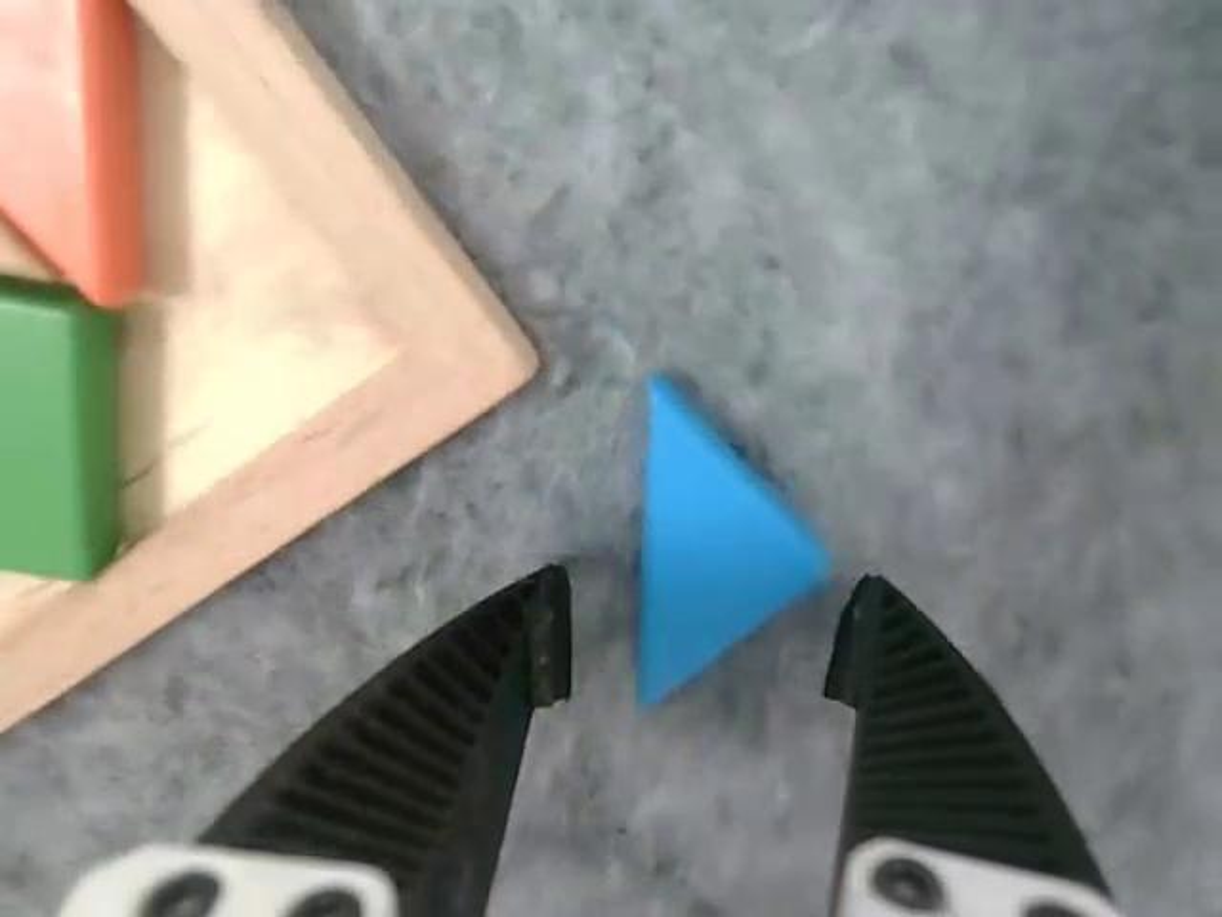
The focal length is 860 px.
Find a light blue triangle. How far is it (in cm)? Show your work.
Location: (713, 541)
Opposite edges: (641, 539), (822, 543)
Span in the image = √((822 − 641)² + (543 − 539)²) = 181 px
Real span ≈ 2.5 cm
Depth = focal length × real span ÷ span in the image = 860 × 2.5 ÷ 181 = 11.9 cm
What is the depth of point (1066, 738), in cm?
14.1
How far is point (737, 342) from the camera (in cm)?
11.1
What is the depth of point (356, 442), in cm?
10.4
